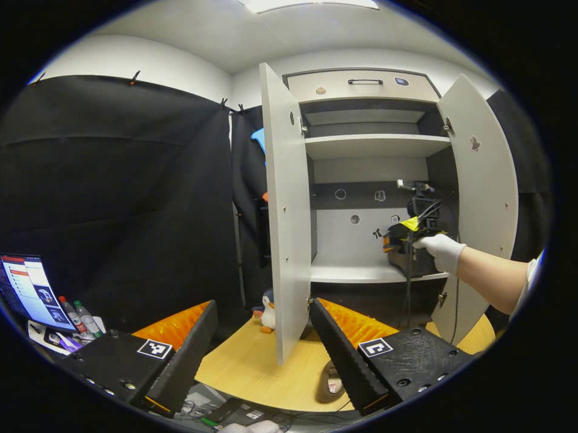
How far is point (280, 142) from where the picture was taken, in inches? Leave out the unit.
13.0
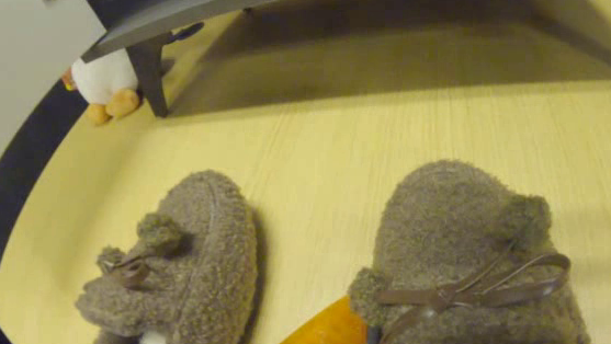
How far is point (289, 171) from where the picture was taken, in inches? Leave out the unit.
9.6
